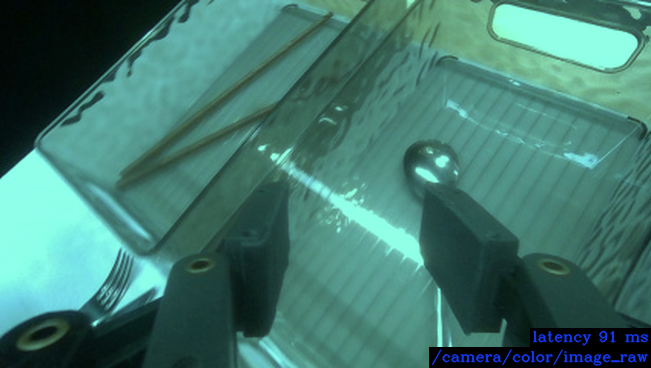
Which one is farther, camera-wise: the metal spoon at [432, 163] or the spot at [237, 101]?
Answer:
I think the spot at [237, 101].
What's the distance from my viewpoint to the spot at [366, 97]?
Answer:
Its depth is about 9in.
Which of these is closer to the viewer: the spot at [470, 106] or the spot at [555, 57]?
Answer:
The spot at [555, 57] is closer.
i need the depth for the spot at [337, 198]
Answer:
Maybe 10in.
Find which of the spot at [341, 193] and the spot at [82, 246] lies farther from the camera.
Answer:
My answer is the spot at [82, 246].
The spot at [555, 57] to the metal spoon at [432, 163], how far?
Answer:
Somewhere around 4in.
